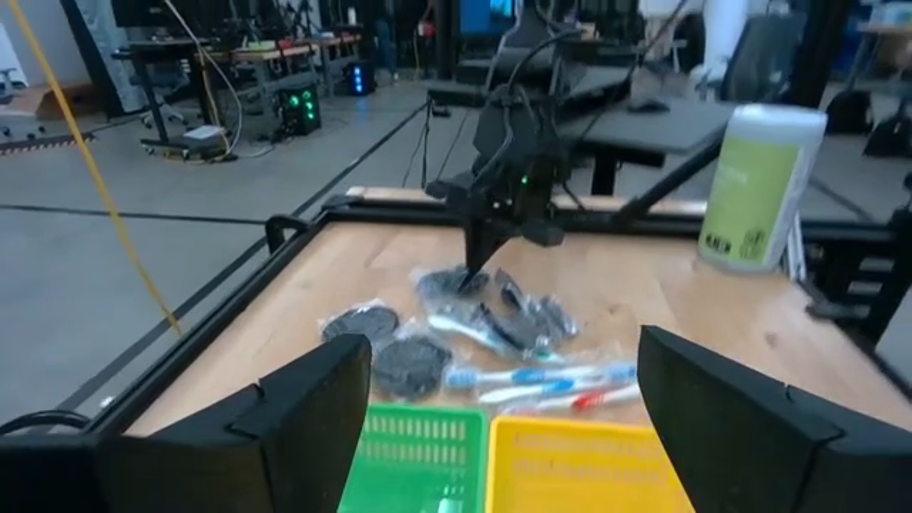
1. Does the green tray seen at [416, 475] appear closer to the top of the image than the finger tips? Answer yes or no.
no
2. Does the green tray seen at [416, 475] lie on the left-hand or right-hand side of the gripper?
left
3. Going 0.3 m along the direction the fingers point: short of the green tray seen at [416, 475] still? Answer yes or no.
no
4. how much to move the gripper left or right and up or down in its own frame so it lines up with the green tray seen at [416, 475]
left by 0.046 m, down by 0.234 m
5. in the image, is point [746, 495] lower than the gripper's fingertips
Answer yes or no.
yes
